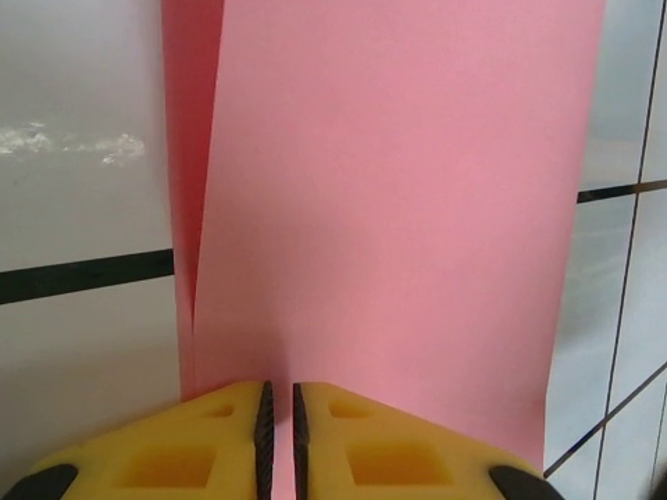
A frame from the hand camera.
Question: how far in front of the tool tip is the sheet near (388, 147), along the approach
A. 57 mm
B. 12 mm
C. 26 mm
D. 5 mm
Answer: C. 26 mm

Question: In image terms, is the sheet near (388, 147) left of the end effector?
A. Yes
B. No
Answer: B. No

